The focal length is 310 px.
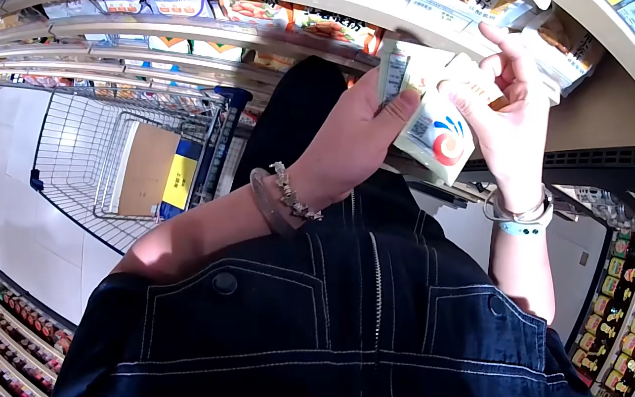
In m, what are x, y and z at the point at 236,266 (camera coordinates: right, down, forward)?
(-0.049, 0.040, 0.176)

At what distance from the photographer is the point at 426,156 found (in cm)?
21.4

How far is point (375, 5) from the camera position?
331 mm

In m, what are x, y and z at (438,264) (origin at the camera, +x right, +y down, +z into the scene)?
(0.087, 0.047, 0.204)

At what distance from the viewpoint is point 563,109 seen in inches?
13.42

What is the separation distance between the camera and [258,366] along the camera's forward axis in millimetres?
137

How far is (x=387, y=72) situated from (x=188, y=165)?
2.519 ft

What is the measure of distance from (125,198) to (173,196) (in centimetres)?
16.7

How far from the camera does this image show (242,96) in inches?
22.76

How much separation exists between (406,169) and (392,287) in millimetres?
99

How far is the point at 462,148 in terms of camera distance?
21.4cm

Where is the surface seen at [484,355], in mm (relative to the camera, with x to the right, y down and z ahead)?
(105, 97, 151)

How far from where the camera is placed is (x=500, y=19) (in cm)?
27.1

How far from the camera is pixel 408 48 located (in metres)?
0.20

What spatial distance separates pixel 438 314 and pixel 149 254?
23.3 cm

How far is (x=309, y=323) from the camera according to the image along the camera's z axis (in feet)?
0.52

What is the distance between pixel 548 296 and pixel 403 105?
25.4 centimetres

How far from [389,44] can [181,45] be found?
725 millimetres
